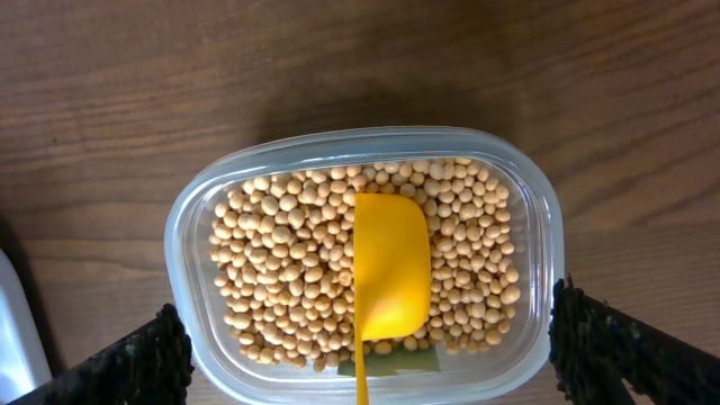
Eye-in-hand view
[request] i need the depth for the spot at pixel (711, 224)
Use cm.
[reply] 21.1
[request] Is the spot at pixel (603, 289) nearer the camera than the spot at pixel (556, 17), or is it the reverse?
[reply] spot at pixel (556, 17)
[request] How far does the camera sit from the spot at pixel (510, 212)? Use cm.
[reply] 16.0
